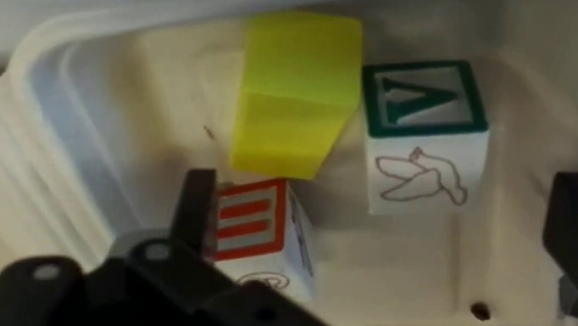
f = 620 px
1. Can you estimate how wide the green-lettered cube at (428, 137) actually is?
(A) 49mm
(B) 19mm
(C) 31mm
C
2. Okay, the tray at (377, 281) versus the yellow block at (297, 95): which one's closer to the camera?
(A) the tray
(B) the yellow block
B
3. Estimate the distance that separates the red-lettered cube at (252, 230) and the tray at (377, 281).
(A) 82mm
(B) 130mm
A
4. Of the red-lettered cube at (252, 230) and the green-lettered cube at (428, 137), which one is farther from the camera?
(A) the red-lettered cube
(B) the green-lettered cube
A
